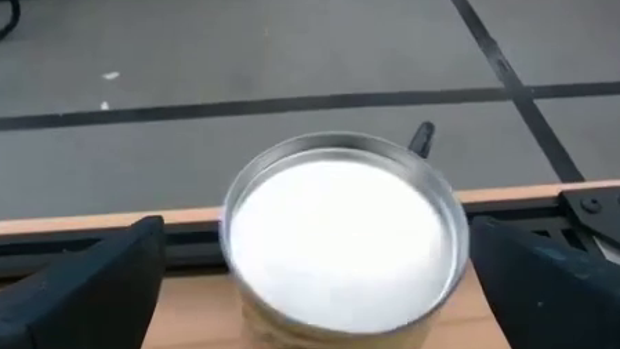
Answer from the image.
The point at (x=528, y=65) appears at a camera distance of 174.0 cm.
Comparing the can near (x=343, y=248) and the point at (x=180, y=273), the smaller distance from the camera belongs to the can near (x=343, y=248).
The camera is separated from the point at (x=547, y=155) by 143.4 cm.
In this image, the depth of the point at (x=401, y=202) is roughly 13.7 cm.
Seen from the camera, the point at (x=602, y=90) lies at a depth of 164.7 cm.
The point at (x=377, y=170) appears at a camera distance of 14.4 cm.
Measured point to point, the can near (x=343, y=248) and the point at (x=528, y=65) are 186.1 cm apart.
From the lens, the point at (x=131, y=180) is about 133.6 cm away.
